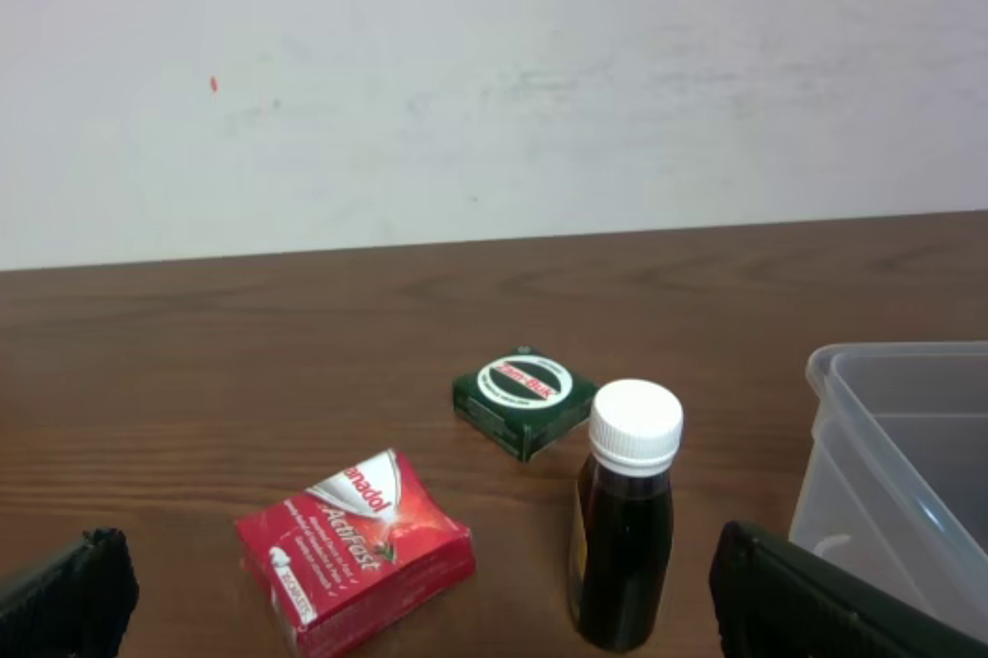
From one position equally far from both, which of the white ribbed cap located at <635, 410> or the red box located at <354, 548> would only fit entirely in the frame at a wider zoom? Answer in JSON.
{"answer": "the red box"}
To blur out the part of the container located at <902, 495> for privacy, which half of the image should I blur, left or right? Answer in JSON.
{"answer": "right"}
